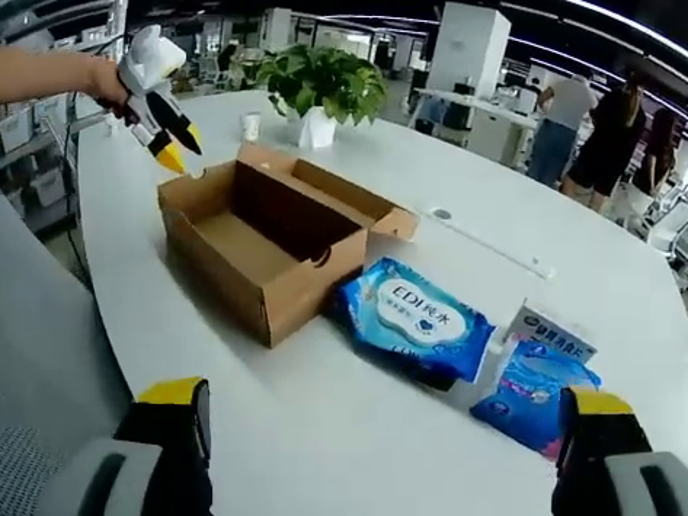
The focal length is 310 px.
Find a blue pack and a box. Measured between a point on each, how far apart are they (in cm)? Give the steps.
Blue pack: at (393, 308), depth ≈ 33.4 cm
Box: at (274, 228), depth ≈ 45.6 cm
Offset in the image plane ≈ 20.4 cm
Depth offset = 45.6 - 33.4 = 12.2 cm
Total distance = √(offset in the image plane² + depth offset²) = √(20.4² + 12.2²) = 23.8 cm
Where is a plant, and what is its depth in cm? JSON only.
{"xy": [303, 76], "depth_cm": 66.6}
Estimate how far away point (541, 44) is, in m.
4.582
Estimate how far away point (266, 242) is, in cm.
44.3
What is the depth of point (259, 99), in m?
1.400
